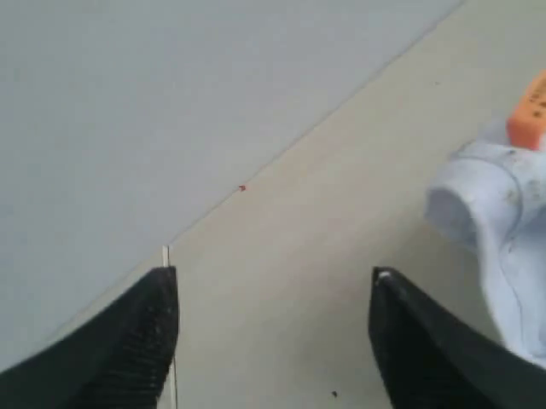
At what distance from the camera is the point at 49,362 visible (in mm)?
71

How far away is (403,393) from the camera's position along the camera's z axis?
0.309 feet

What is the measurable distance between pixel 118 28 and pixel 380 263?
0.729 ft

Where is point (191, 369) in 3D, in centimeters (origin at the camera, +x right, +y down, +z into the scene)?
(-6.8, 15.7, 36.1)

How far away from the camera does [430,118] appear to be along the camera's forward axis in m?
0.300

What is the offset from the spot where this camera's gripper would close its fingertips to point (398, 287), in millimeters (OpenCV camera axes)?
(29, -7, -18)

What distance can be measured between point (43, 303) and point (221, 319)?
0.209 metres

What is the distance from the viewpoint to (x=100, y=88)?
27.6 cm

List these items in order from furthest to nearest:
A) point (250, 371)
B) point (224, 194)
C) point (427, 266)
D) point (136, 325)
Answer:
point (224, 194) > point (250, 371) > point (427, 266) > point (136, 325)

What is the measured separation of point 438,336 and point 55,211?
0.339 meters

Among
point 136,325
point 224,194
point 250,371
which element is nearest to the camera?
point 136,325

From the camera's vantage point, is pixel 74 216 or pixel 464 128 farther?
pixel 74 216

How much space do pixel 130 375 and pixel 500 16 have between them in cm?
31.8

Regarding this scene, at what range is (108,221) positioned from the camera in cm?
37.8

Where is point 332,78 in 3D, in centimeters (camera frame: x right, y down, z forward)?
(4.9, -8.5, 33.4)

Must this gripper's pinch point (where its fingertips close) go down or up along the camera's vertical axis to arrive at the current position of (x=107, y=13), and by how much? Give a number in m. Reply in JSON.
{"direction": "up", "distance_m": 0.131}

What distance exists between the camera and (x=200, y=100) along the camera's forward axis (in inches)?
12.19

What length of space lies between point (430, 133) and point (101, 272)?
338mm

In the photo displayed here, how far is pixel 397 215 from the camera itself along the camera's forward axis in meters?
0.290

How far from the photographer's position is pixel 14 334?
467mm

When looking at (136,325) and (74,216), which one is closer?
(136,325)

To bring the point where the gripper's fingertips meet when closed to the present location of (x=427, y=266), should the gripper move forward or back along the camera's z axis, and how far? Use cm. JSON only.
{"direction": "forward", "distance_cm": 14.5}

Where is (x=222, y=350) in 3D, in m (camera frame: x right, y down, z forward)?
(-0.040, 0.136, 0.347)

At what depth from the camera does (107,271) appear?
43.3cm

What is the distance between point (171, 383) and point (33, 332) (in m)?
0.211

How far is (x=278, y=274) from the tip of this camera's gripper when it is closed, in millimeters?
221
